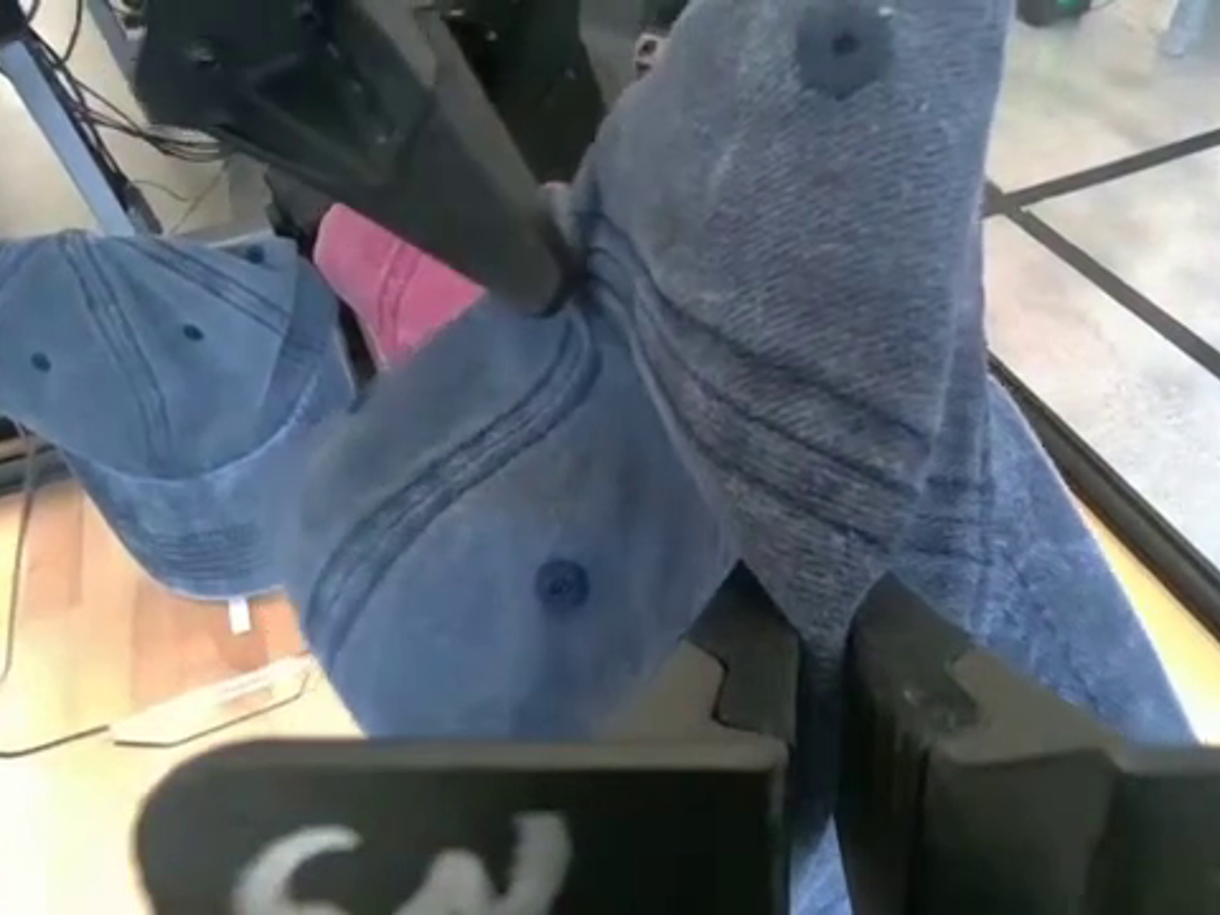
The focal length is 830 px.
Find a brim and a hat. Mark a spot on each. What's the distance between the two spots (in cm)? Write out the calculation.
Brim: at (194, 524), depth ≈ 46.5 cm
Hat: at (148, 344), depth ≈ 41.2 cm
Gap in the image plane ≈ 9.5 cm
Depth gap = 46.5 − 41.2 = 5.3 cm
Total distance = √(gap in the image plane² + depth gap²) = √(9.5² + 5.3²) = 10.9 cm
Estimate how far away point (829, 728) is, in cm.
8.5
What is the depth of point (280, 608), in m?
0.474
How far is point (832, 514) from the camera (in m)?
0.092
